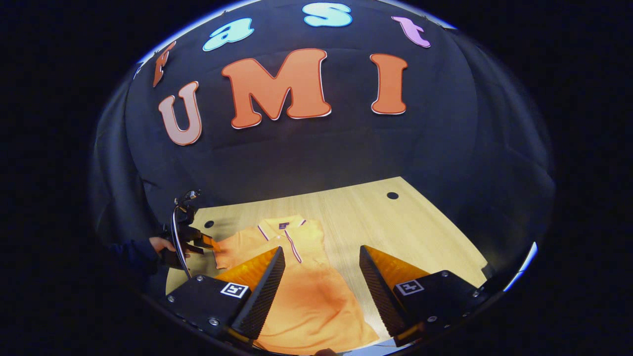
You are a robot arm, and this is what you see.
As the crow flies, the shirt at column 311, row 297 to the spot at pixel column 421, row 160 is 78.9 centimeters.
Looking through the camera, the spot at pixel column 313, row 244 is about 44.3 centimeters away.
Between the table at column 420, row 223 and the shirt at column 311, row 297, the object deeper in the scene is the table.
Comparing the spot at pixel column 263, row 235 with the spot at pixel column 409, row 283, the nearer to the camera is the spot at pixel column 409, row 283.
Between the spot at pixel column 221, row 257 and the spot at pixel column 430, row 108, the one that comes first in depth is the spot at pixel column 221, row 257.
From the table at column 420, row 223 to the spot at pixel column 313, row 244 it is 37.3 centimeters.
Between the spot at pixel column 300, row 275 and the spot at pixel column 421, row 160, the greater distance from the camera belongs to the spot at pixel column 421, row 160.
